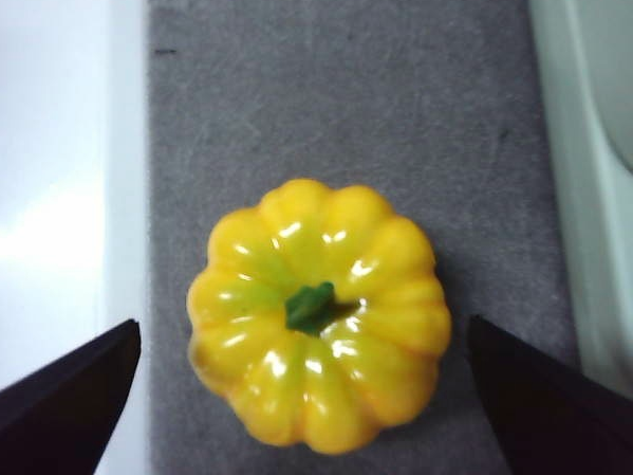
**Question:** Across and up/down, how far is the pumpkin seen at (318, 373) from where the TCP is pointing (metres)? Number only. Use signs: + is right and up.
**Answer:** (0.003, -0.010)

